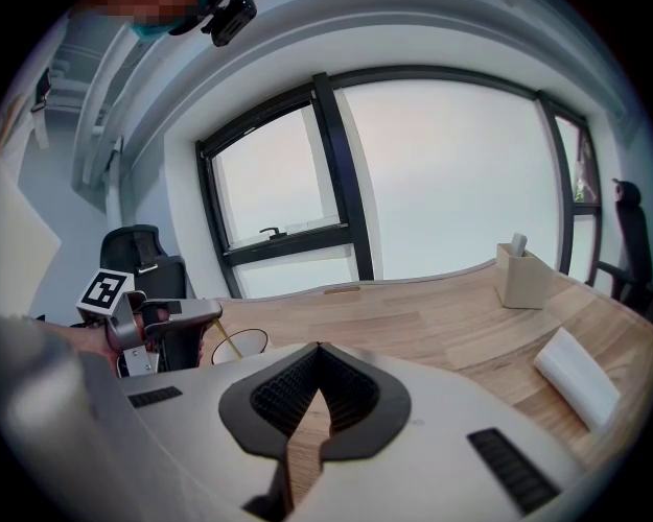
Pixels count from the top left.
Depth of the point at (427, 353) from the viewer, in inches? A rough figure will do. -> Looks like 8 inches.
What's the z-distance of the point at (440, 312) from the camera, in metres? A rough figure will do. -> It's 0.27 metres away.
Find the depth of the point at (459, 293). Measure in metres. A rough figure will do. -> I'd estimate 0.30 metres.
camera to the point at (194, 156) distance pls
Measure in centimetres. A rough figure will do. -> Close to 74 centimetres.
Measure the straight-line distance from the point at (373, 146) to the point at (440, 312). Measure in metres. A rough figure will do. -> 0.79 metres or so.
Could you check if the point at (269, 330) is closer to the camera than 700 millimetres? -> yes
